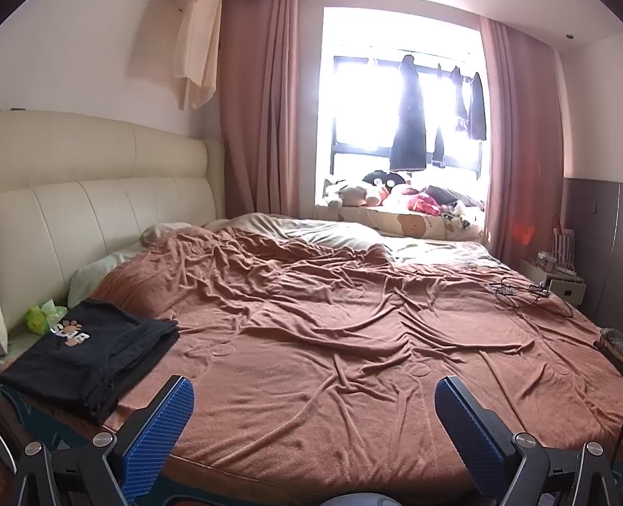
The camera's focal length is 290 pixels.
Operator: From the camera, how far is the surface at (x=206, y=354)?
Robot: 0.521 m
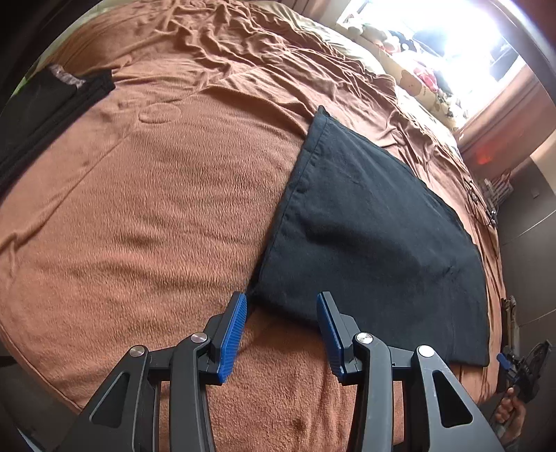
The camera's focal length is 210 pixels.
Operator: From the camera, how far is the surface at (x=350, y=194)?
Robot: 0.237 m
